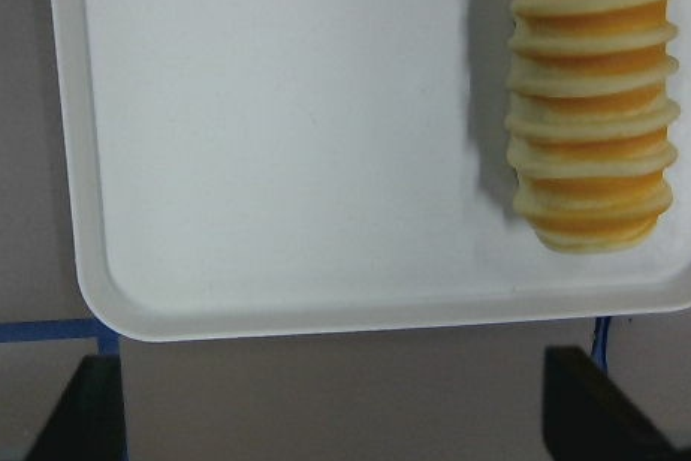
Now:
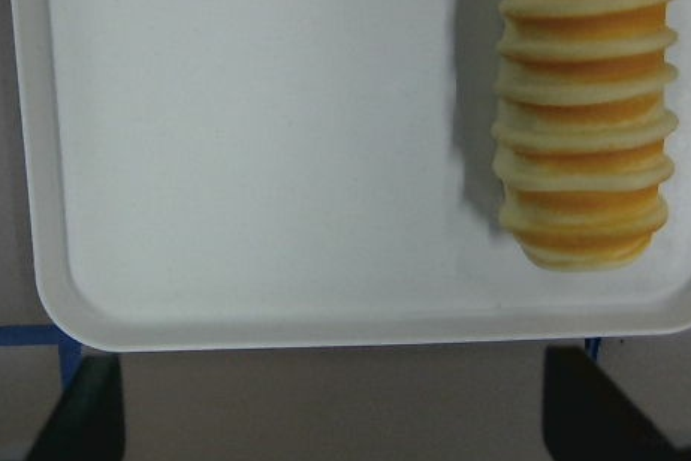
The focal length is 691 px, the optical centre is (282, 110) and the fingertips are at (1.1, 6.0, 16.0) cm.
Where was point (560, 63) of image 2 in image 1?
[569, 58]
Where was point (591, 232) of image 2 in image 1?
[601, 216]
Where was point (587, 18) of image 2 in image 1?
[593, 15]
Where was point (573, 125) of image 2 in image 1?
[583, 115]
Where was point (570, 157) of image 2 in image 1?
[581, 146]
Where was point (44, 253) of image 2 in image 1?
[84, 250]
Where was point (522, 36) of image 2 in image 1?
[533, 33]
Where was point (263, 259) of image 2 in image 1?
[290, 250]
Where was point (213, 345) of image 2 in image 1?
[243, 332]
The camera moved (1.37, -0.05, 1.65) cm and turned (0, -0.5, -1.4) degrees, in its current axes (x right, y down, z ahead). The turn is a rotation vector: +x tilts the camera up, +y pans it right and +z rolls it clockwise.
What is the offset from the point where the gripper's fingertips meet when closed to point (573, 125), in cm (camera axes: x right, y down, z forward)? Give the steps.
Same point in image 1: (583, 115)
Lens distortion: small
Corrected for the turn = (583, 115) rotated by (0, 0.5, 1.4) degrees = (590, 122)
Shift in x = 590 − 573 = 17 px
Pixels from centre = 590 − 282 = 308 px
Depth = (focal length × move right − pixels from centre × move ahead) / shift = (691 × 1.37 − 308 × 1.65) / 17 = (946.67 − 508.2) / 17 = 438.47 / 17 = 25.8 cm
Right of the camera = (x − centre x) × depth / focal length = (573 − 282) × 25.8 / 691 = 10.9 cm
Down from the camera = (y − centre y) × depth / focal length = (125 − 110) × 25.8 / 691 = 0.6 cm
From the fingertips = (right, down, depth) − fingertips = (10.9, 0.6, 25.8) − (1.1, 6.0, 16.0) = (9.8, -5.4, 9.8) cm
Between the fingers? no
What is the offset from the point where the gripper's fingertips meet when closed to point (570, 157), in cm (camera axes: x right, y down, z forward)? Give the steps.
Same point in image 1: (581, 146)
Lens distortion: small
Corrected for the turn = (581, 146) rotated by (0, 0.5, 1.4) degrees = (587, 154)
Shift in x = 587 − 570 = 17 px
Pixels from centre = 587 − 282 = 305 px
Depth = (focal length × move right − pixels from centre × move ahead) / shift = (691 × 1.37 − 305 × 1.65) / 17 = (946.67 − 503.25) / 17 = 443.42 / 17 = 26.1 cm
Right of the camera = (x − centre x) × depth / focal length = (570 − 282) × 26.1 / 691 = 10.9 cm
Down from the camera = (y − centre y) × depth / focal length = (157 − 110) × 26.1 / 691 = 1.8 cm
From the fingertips = (right, down, depth) − fingertips = (10.9, 1.8, 26.1) − (1.1, 6.0, 16.0) = (9.8, -4.2, 10.1) cm
Between the fingers? no
